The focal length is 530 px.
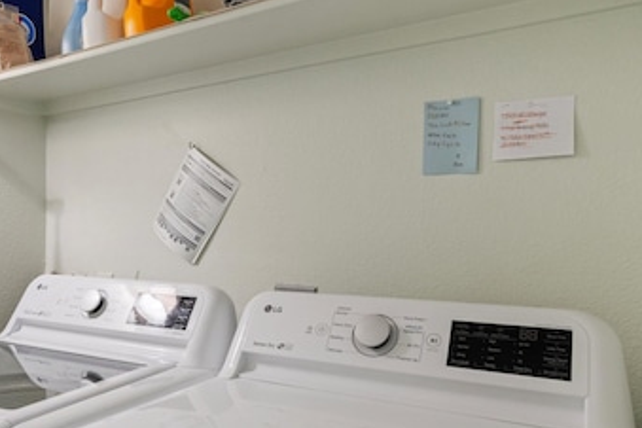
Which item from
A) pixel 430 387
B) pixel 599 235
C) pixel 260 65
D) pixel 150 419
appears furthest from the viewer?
pixel 260 65

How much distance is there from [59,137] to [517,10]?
1.43 meters

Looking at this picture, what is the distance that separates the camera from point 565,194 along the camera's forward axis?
1150 millimetres

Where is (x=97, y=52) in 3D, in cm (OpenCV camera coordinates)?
(-57, -41, 130)

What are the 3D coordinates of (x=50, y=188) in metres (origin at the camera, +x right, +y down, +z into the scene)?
(-0.97, -0.09, 1.77)

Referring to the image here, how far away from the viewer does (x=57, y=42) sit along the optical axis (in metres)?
1.80

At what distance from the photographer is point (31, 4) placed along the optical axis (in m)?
1.73

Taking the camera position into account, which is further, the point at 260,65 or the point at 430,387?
the point at 260,65

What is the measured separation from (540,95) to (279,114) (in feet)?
1.94

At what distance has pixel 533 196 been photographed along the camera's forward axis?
117cm

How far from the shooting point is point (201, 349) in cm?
114

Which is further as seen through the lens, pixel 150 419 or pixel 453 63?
pixel 453 63

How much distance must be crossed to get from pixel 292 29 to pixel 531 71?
51 cm

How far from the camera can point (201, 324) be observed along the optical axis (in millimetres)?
1160

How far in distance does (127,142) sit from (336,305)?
3.09ft

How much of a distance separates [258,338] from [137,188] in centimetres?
76

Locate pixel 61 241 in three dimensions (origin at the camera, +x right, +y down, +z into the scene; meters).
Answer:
(-0.91, 0.09, 1.73)

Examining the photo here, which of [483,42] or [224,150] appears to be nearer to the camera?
[483,42]

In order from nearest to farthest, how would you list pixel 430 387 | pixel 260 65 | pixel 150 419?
pixel 150 419
pixel 430 387
pixel 260 65

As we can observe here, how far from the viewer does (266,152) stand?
1.43 meters

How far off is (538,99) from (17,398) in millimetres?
1160

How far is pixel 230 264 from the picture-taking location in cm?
144

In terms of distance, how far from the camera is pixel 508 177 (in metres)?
1.19
